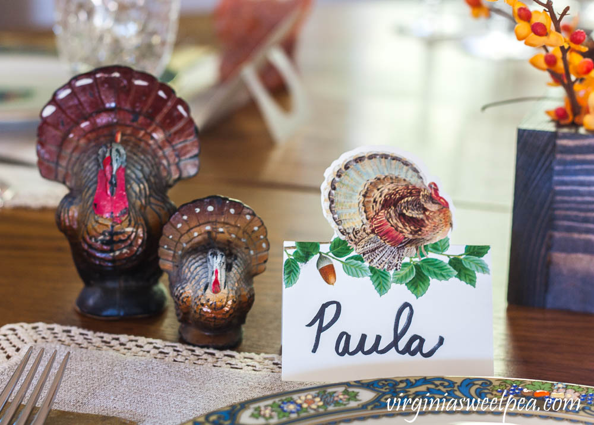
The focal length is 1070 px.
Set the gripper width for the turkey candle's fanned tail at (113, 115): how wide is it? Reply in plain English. It's about 0.068 metres across.
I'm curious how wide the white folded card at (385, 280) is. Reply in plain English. I'd say 0.085 metres.
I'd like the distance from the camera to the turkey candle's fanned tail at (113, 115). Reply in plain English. Looks like 0.477 metres.
